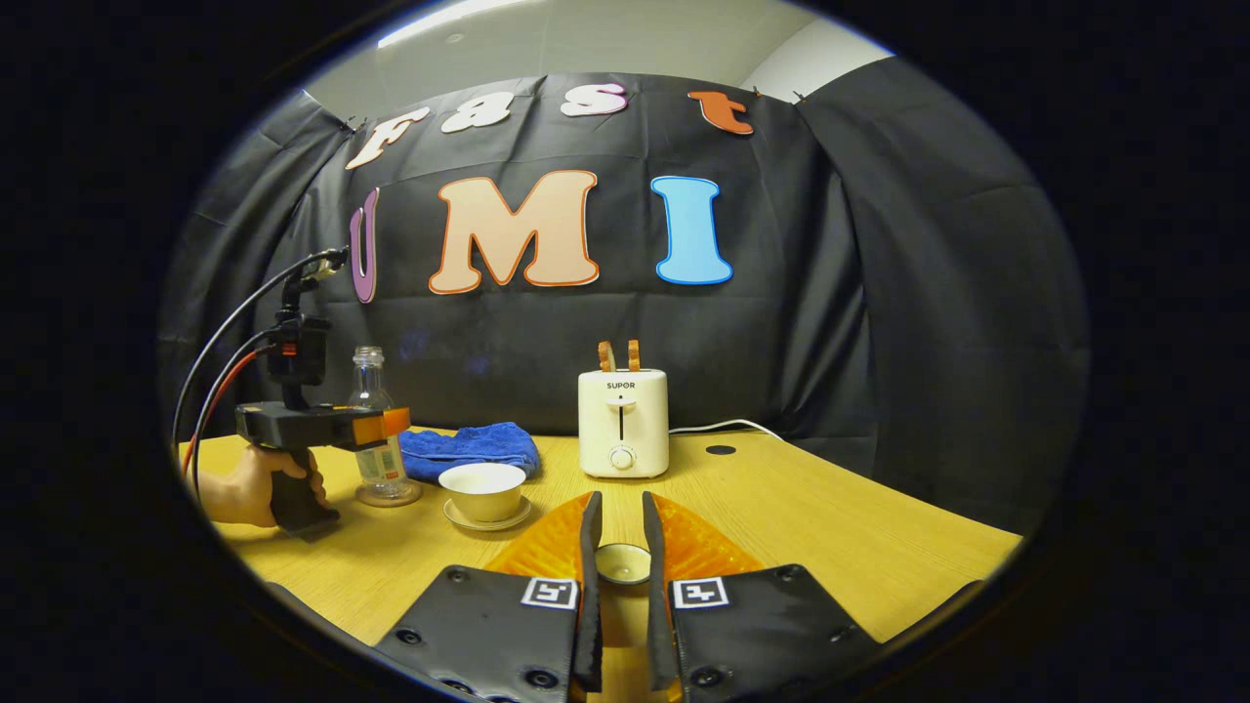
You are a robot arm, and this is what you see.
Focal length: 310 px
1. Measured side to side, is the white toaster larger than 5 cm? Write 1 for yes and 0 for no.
1
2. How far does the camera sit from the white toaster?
41.1 cm
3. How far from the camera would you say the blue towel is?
46.3 cm
